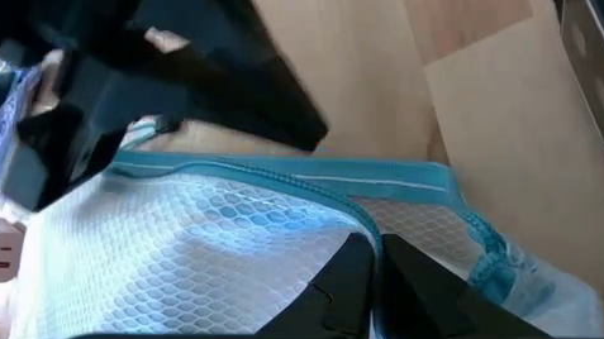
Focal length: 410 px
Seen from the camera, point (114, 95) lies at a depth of 15 centimeters.
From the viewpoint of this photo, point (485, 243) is 13 centimeters away.
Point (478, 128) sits 15 centimeters from the camera.
